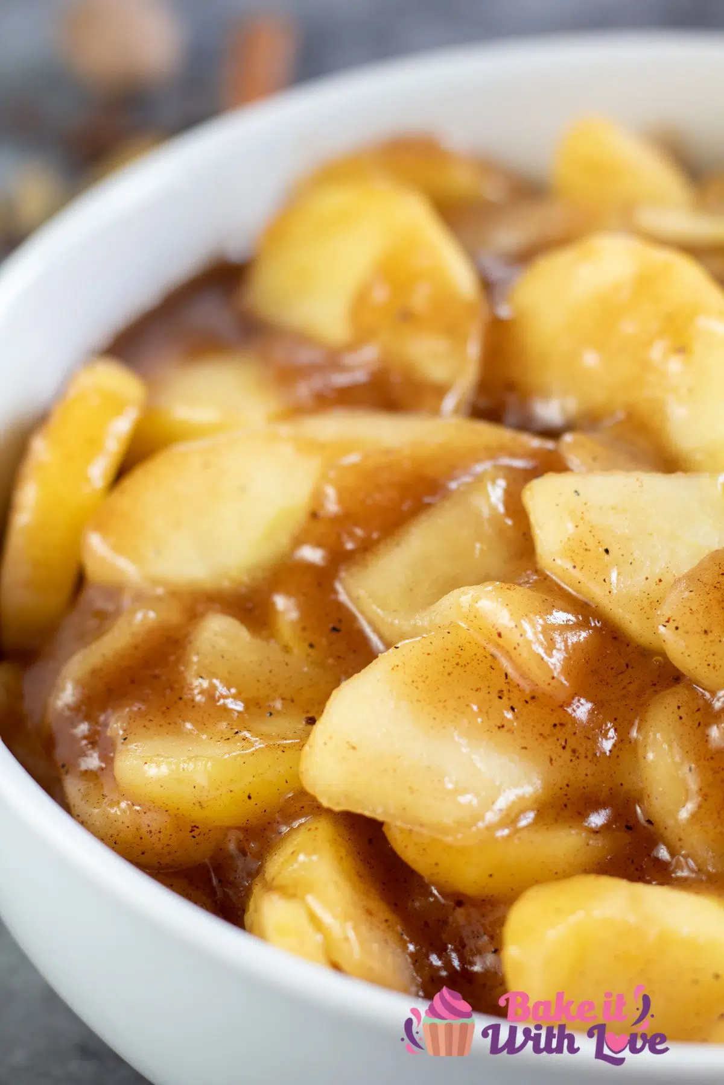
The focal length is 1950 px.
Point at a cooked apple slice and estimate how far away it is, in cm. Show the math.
Location: (446, 742)
Opposite edges: (312, 733), (598, 751)
Size in pixels = sqrt((598 - 312)**2 + (751 - 733)**2) = 287 px
True size ~ 4.5 cm
Depth = focal length * true size / size in pixels = 1950 * 4.5 / 287 = 30.6 cm
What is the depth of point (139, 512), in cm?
36.0
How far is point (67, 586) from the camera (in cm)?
37.5
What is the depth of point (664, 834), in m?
0.31
